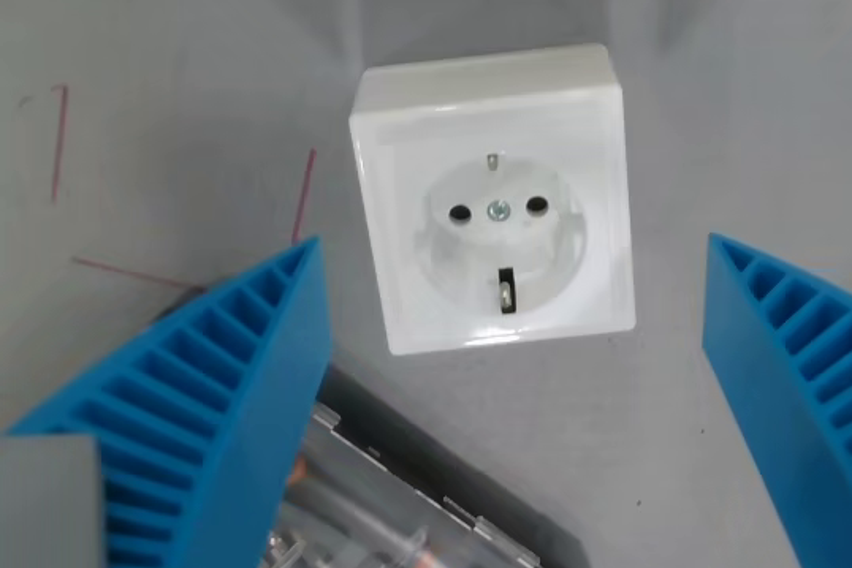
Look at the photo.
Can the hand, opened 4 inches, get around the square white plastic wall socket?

yes

